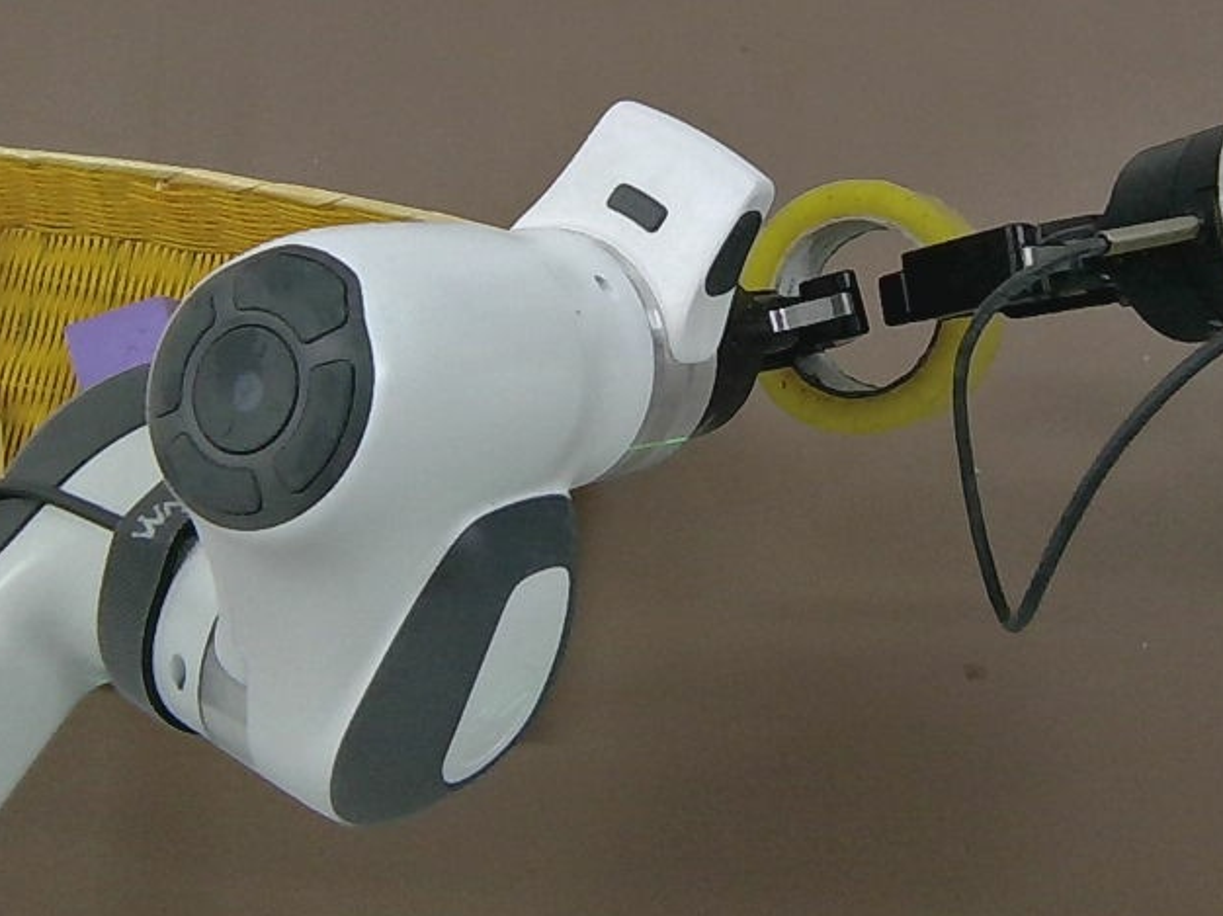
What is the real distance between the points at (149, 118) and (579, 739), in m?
0.495
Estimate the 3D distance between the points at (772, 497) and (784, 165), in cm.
22.0
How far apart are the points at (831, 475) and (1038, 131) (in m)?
0.268
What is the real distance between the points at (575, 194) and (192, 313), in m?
0.149
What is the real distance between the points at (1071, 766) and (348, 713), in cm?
60.3
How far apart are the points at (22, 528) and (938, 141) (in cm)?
62.4
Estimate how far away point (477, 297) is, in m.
0.359
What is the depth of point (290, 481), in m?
0.327
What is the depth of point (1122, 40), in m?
0.907
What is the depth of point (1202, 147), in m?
0.461
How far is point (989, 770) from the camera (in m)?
0.847
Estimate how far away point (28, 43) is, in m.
0.894
